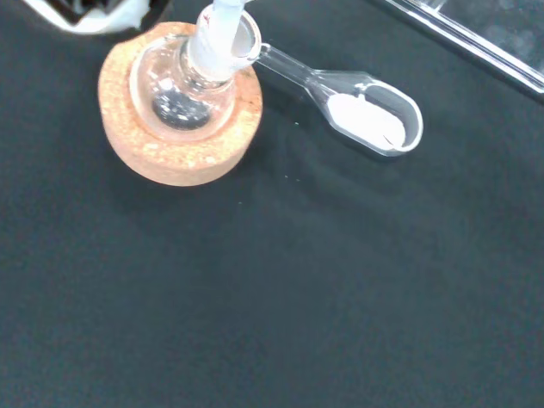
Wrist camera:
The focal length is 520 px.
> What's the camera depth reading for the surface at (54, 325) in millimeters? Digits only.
244
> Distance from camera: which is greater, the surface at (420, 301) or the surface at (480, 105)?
surface at (480, 105)
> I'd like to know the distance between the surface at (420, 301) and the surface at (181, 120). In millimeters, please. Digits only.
163
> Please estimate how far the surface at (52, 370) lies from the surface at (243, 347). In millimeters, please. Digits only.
87
